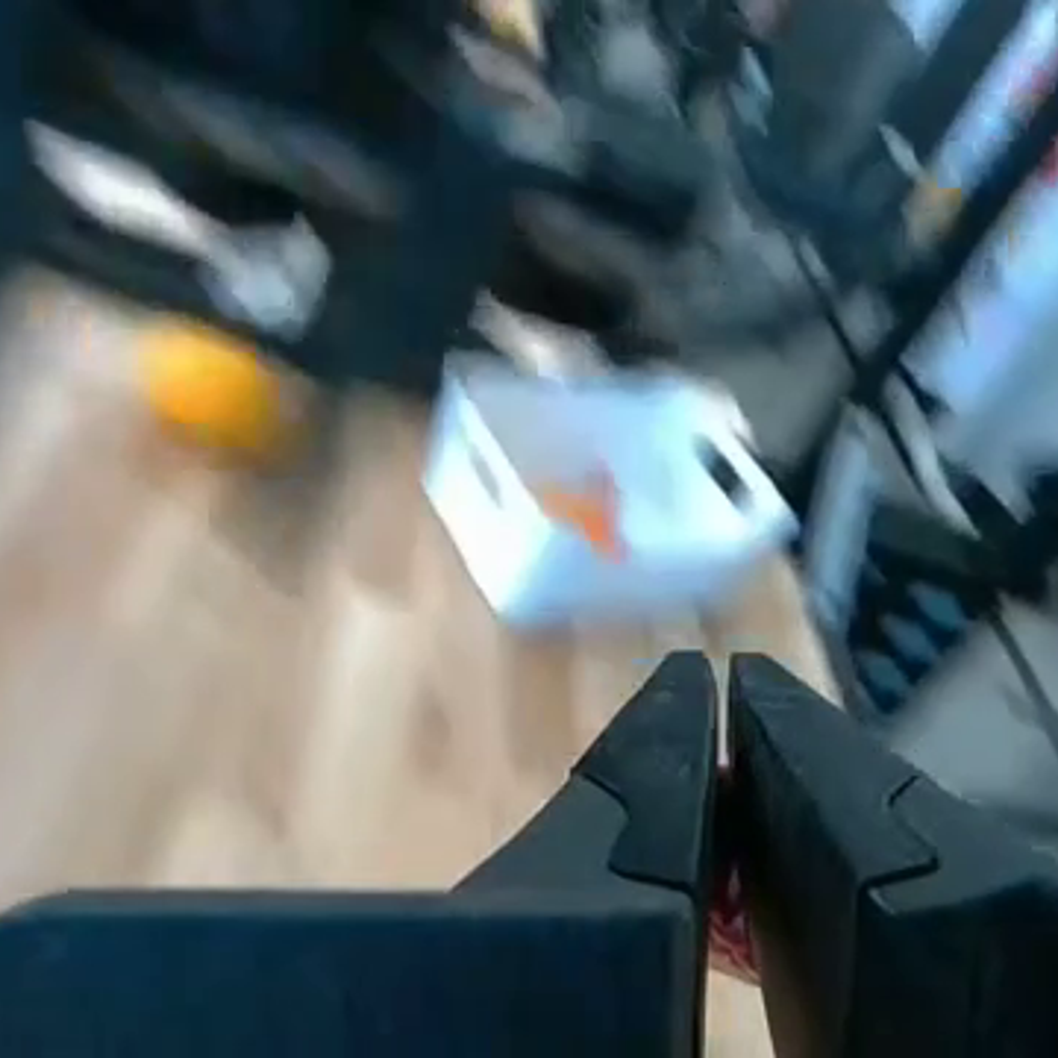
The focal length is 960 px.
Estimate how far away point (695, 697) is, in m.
0.09
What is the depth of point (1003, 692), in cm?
227.8
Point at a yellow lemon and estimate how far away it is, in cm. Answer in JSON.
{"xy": [210, 386], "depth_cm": 51.6}
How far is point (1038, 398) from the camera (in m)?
2.94
